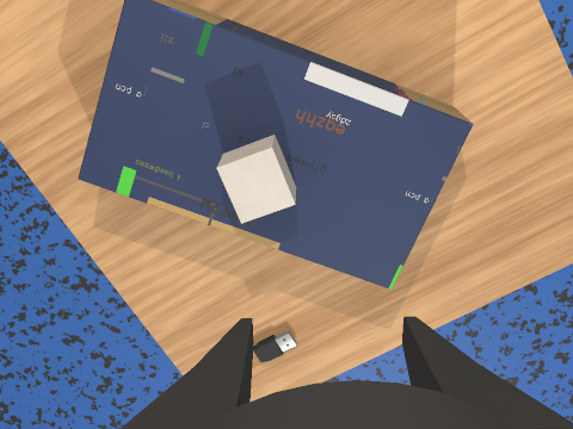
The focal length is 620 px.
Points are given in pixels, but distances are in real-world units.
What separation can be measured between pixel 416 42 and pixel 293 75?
0.09 m

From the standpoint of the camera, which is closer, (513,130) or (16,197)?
(513,130)

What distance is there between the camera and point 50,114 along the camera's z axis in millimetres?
407

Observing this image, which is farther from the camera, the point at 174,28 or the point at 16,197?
the point at 16,197

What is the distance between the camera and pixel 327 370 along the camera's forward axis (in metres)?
0.47

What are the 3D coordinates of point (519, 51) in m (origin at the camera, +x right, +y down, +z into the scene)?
(0.144, -0.101, 0.384)

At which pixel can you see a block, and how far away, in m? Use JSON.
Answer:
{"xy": [257, 179], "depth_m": 0.333}

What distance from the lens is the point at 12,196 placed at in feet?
1.41

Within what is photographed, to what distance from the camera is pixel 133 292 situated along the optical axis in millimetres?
453

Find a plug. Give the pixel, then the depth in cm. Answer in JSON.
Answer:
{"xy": [273, 346], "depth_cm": 45.6}

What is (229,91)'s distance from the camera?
1.133 ft

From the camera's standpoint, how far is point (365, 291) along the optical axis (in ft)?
1.47

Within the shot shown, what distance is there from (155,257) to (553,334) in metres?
0.29

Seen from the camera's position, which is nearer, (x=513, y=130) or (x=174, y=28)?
(x=174, y=28)

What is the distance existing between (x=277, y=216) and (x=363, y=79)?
0.09 metres

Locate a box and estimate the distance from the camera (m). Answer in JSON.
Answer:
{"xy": [250, 93], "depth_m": 0.345}

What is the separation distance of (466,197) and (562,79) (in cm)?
9.5

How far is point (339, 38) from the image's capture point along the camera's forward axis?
15.13 inches

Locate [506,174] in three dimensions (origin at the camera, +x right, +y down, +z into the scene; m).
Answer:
(0.146, -0.027, 0.412)

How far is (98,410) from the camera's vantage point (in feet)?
1.62
